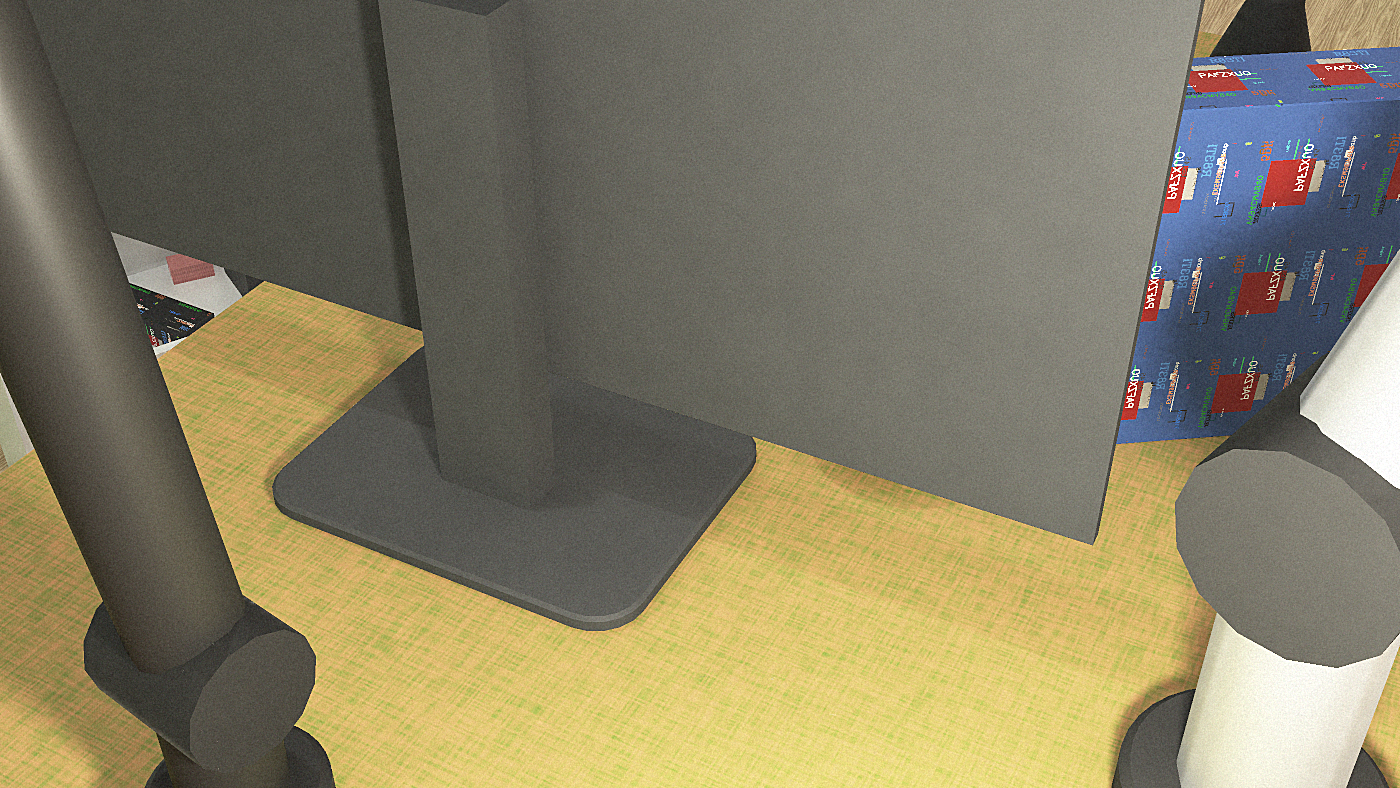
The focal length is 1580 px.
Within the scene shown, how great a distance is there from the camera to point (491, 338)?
29.67 inches

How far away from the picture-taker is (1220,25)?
11.605 feet

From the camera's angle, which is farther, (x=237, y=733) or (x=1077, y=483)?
(x=1077, y=483)

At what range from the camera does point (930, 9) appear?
1.911 feet

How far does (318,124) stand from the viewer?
0.768m

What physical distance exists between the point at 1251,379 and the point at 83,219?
2.029ft

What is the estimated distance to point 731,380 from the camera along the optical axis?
732 mm

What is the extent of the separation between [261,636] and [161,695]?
40 mm

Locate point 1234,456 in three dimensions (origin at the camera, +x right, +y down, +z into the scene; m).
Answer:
(0.176, 0.021, 0.520)

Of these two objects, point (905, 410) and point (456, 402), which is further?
point (456, 402)

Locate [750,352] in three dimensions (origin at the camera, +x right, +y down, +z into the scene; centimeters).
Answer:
(2.3, -1.9, 71.7)

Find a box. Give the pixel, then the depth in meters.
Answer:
(1264,233), 0.794 meters

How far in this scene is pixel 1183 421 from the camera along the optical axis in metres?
0.864

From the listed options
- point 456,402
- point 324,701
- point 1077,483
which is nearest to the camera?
point 1077,483

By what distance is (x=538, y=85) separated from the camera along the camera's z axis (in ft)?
2.263

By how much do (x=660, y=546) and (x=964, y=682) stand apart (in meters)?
0.164

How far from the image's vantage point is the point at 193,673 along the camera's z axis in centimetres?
56.2

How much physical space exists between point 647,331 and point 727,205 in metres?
0.089
